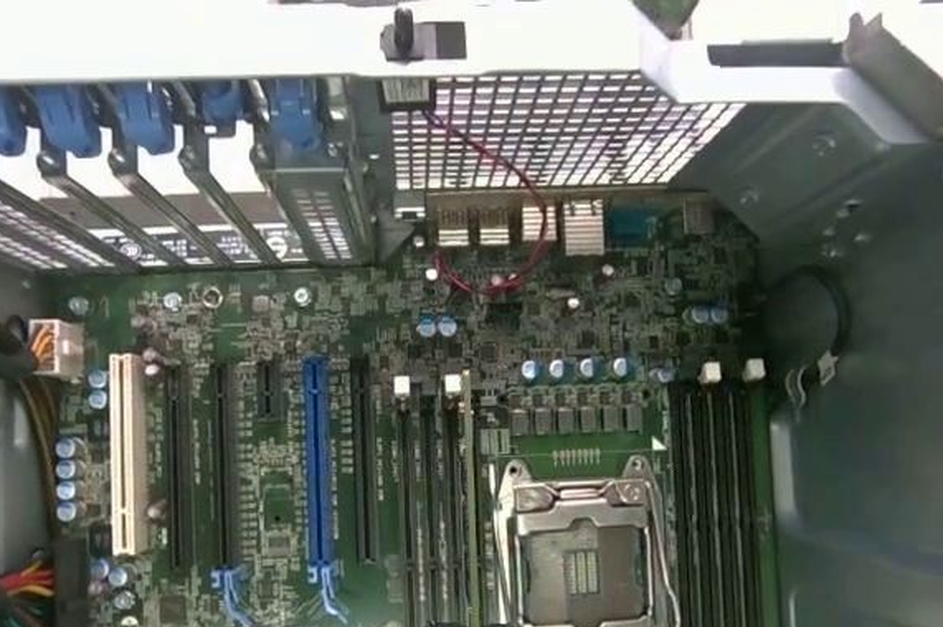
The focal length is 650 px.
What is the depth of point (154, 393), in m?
0.29
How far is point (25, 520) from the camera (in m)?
0.27
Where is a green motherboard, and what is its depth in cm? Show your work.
Position in the image: (430, 388)
Endpoints: (89, 530), (766, 452)
Size in the image = sqrt((766 - 89)^2 + (530 - 452)^2) = 681 px
Physical size: about 30.6 cm
Distance = focal length * physical size / size in the image = 650 * 30.6 / 681 = 29.2 cm
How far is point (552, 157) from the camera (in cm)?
23.3
